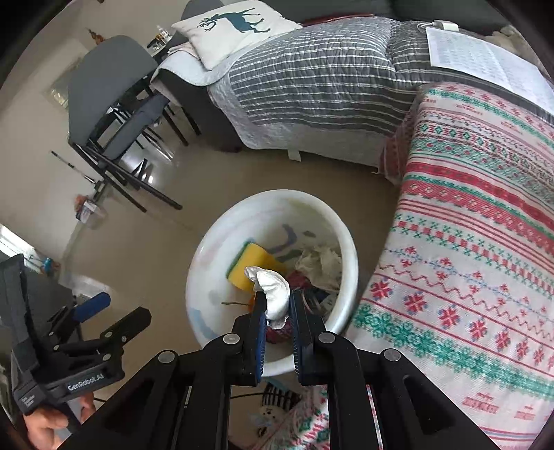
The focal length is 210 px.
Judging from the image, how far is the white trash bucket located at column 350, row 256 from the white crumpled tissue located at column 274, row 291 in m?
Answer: 0.077
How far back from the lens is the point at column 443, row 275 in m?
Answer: 0.118
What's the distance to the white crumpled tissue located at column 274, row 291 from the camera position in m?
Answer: 0.114
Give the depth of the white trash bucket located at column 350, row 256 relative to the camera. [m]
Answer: 0.162
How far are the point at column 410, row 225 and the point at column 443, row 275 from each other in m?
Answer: 0.049
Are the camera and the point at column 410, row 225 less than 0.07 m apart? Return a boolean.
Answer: False
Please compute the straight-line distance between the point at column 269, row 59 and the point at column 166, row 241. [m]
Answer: 0.765
